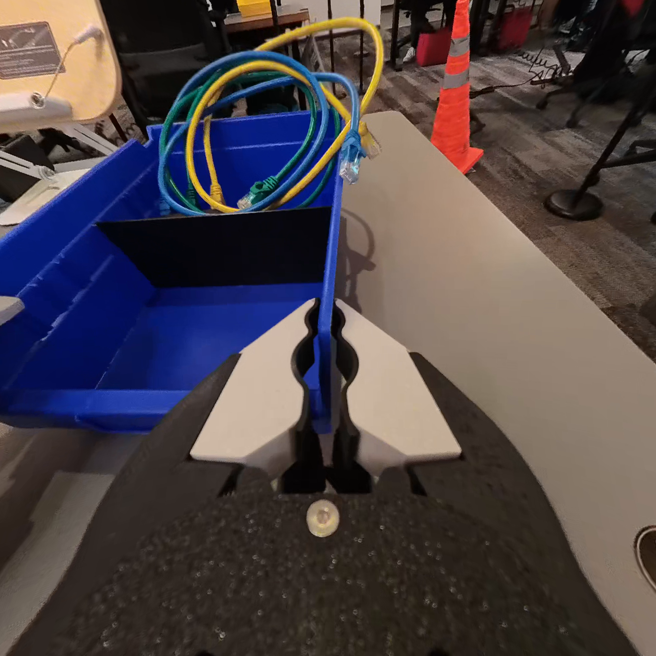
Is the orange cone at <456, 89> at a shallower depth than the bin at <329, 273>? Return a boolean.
False
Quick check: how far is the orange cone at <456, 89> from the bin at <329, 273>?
1780 mm.
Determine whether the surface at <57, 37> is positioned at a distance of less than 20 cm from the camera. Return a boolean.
False
